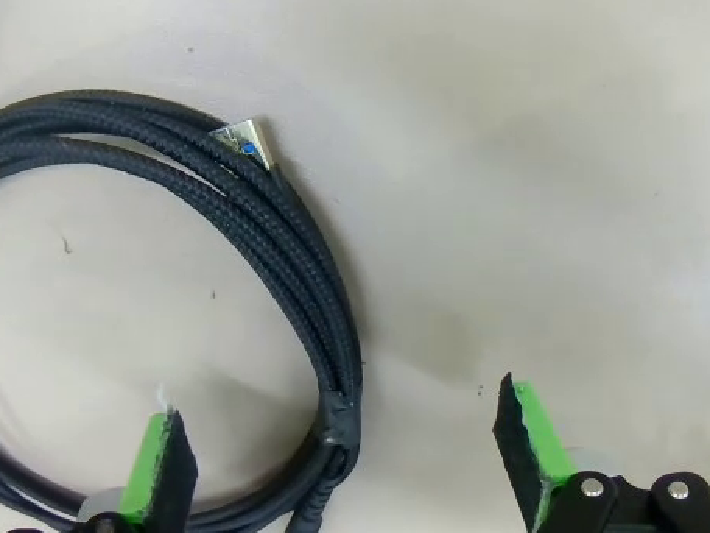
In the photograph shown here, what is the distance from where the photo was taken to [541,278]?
14.8cm

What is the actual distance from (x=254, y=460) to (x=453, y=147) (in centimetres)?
11.8

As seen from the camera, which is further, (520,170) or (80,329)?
(80,329)

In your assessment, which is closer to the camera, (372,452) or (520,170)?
(520,170)

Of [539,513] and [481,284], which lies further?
[481,284]

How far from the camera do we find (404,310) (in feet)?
0.50

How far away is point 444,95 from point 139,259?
0.09 metres

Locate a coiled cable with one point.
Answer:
[106,340]

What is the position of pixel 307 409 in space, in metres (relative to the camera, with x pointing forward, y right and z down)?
(0.167, -0.014, 0.043)

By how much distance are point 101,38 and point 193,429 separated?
0.12 m

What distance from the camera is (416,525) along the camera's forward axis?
0.636 ft

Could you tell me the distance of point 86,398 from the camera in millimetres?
167

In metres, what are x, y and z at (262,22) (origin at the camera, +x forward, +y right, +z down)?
(0.119, -0.021, -0.055)

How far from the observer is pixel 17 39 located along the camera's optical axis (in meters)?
0.12

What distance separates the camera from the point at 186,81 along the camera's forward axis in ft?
0.41

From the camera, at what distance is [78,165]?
0.13 meters

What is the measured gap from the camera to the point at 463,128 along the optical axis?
0.13 meters

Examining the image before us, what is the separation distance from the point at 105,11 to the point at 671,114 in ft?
0.47
